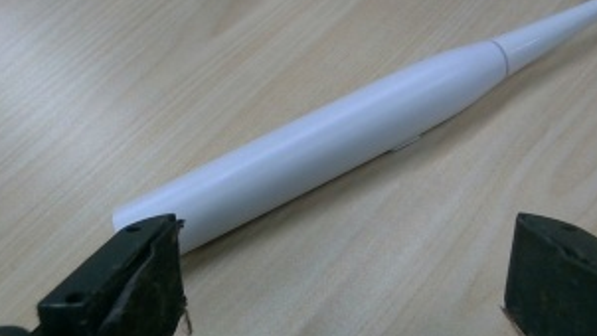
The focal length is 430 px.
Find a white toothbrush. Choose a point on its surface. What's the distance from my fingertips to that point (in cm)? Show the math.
Where the fingertips would meet: pixel (347, 234), depth ≈ 11.4 cm
White toothbrush: pixel (285, 163), depth ≈ 14.7 cm
Ahead = object depth − fingertip depth = 14.7 − 11.4 = 3.3 cm
Right of the fingertips ≈ -1.8 cm
Down from the fingertips ≈ -2.2 cm
Total distance = √(ahead² + right² + down²) = √(3.3² + (-1.8)² + (-2.2)²) = 4.4 cm
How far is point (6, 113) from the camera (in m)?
0.228
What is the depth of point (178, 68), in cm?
21.5
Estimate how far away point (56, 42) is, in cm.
25.1
